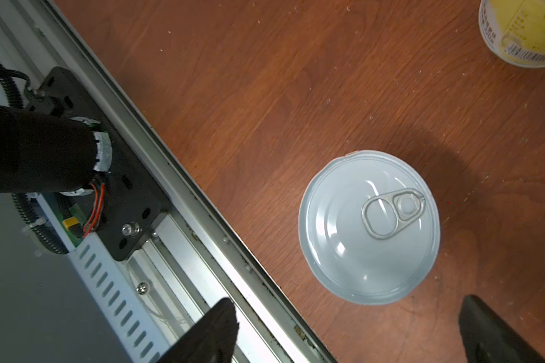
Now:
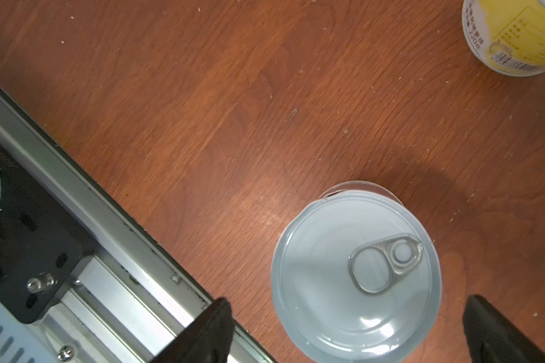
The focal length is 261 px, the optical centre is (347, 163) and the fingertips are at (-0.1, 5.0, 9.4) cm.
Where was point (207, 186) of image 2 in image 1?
[255, 161]
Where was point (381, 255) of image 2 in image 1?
[389, 206]
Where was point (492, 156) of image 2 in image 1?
[506, 141]
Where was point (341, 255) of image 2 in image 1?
[356, 204]
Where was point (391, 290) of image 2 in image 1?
[396, 237]
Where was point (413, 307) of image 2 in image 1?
[414, 254]
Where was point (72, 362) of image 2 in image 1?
[145, 296]
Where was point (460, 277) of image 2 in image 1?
[473, 254]
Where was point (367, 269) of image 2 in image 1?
[377, 217]
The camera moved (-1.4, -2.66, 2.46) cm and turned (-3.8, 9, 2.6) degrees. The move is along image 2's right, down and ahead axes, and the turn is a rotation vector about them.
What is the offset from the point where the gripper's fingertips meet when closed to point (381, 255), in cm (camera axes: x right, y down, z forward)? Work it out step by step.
In image 1: (389, 206)
Lens distortion: small
Without the rotation = (389, 206) rotated by (3.8, -9, -2.6) degrees = (349, 187)
Parallax in y = 187 - 255 = -68 px
Pixels from centre = 187 - 163 = 24 px
Depth = (focal length * move down - pixels from centre * move ahead) / parallax = (261 * (-2.66) - 24 * 2.46) / (-68) = (-694.26 - 59.04) / (-68) = -753.3 / (-68) = 11.1 cm
Right of the camera ≈ 1.5 cm
Down from the camera ≈ 3.7 cm
Offset = (right, down, depth) - fingertips = (1.5, 3.7, 11.1) - (-0.1, 5.0, 9.4) = (1.6, -1.3, 1.7) cm
Between the fingers? no
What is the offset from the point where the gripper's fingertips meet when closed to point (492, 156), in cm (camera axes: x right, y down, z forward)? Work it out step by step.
In image 1: (506, 141)
Lens distortion: small
Without the rotation = (506, 141) rotated by (3.8, -9, -2.6) degrees = (454, 120)
Parallax in x = 454 - 492 = -38 px
Pixels from centre = 454 - 347 = 107 px
Depth = (focal length * move right - pixels from centre * move ahead) / parallax = (261 * (-1.4) - 107 * 2.46) / (-38) = (-365.4 - 263.22) / (-38) = -628.62 / (-38) = 16.5 cm
Right of the camera = (x - centre x) * depth / focal length = (492 - 347) * 16.5 / 261 = 9.2 cm
Down from the camera = (y - centre y) * depth / focal length = (156 - 163) * 16.5 / 261 = -0.4 cm
Offset = (right, down, depth) - fingertips = (9.2, -0.4, 16.5) - (-0.1, 5.0, 9.4) = (9.3, -5.4, 7.1) cm
Between the fingers? no
